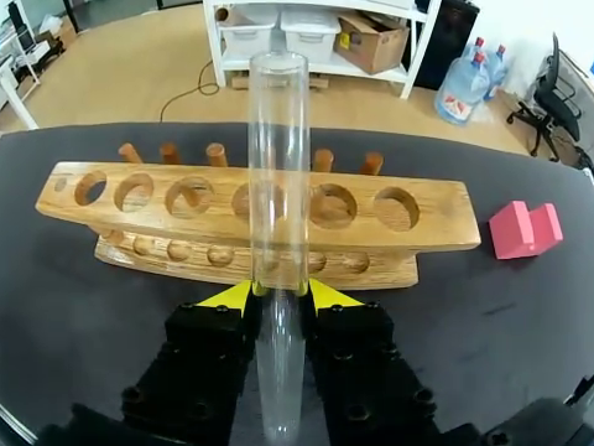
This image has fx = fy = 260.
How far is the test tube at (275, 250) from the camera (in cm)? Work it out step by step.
Real span ≈ 2.0 cm
Endpoints: (251, 250), (307, 250)
Span in the image = 307 - 251 = 56 px
Depth = focal length · real span / span in the image = 260 · 2.0 / 56 = 9.3 cm
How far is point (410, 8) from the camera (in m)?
0.96
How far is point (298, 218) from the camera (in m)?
0.09
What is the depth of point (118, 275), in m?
0.16
